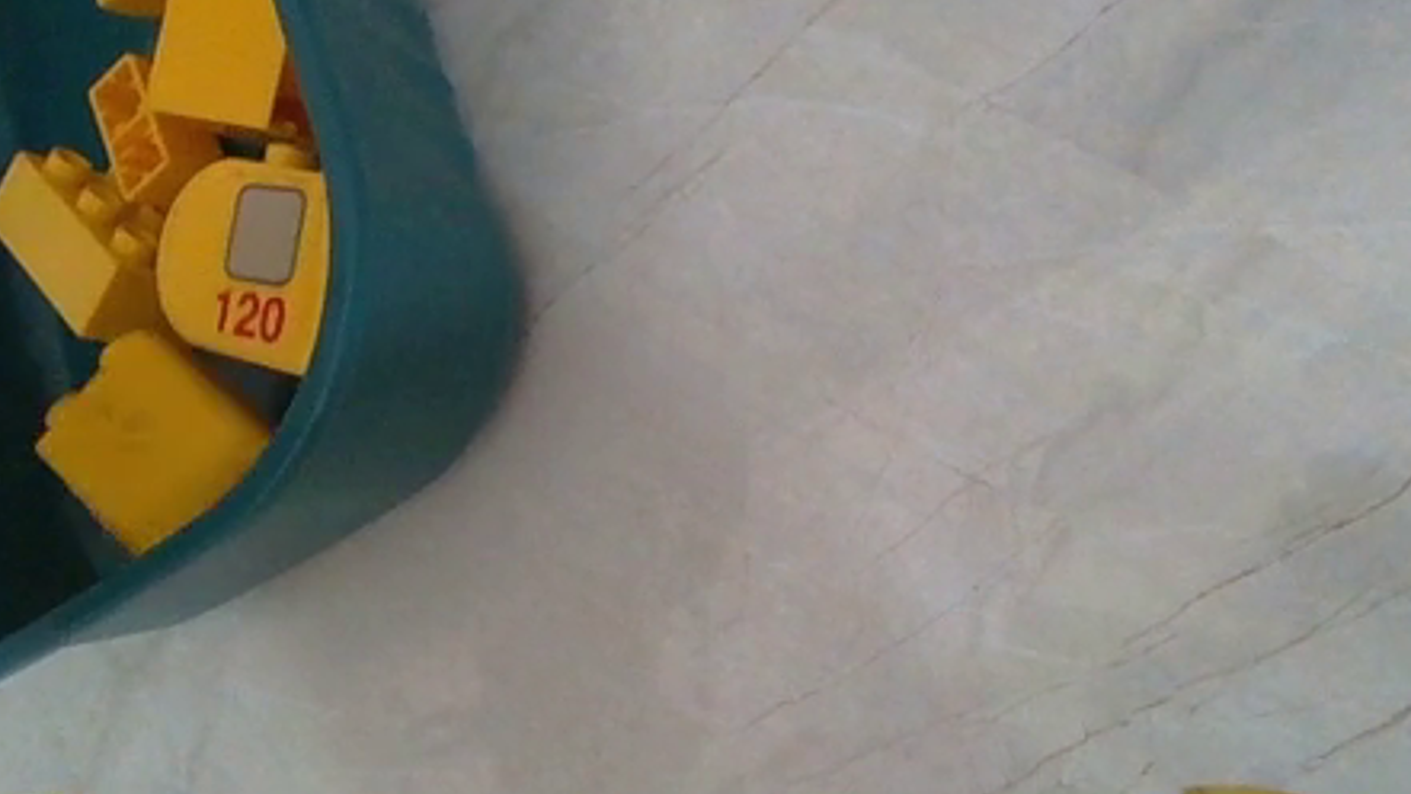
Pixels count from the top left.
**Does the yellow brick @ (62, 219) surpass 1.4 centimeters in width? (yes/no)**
Yes.

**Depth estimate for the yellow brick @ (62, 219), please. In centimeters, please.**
Around 27.6 centimeters.

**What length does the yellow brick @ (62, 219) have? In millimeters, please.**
Around 49 millimeters.

